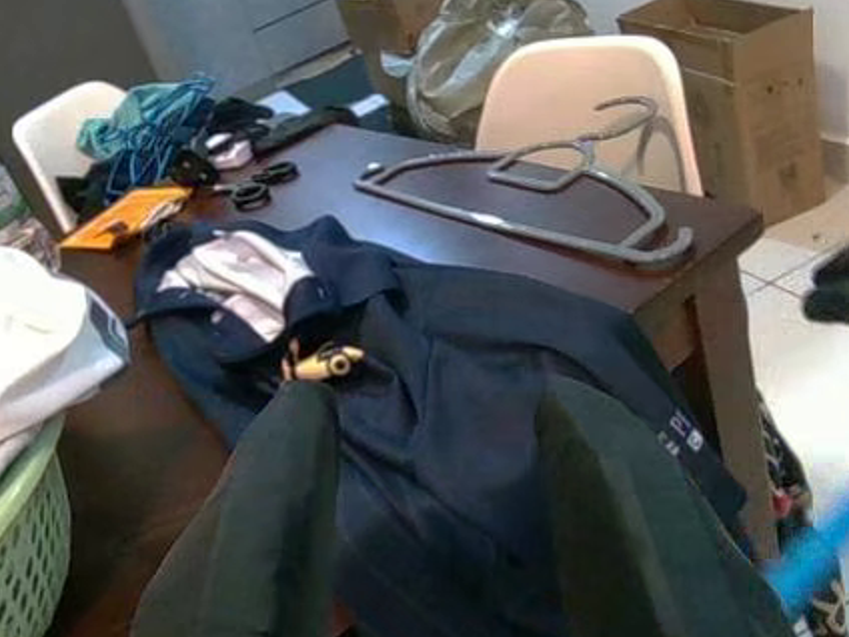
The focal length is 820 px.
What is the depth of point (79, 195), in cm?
148.5
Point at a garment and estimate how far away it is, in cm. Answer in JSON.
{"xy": [273, 553], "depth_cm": 7.0}
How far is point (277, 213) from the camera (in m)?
0.760
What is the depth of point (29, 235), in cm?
81.1
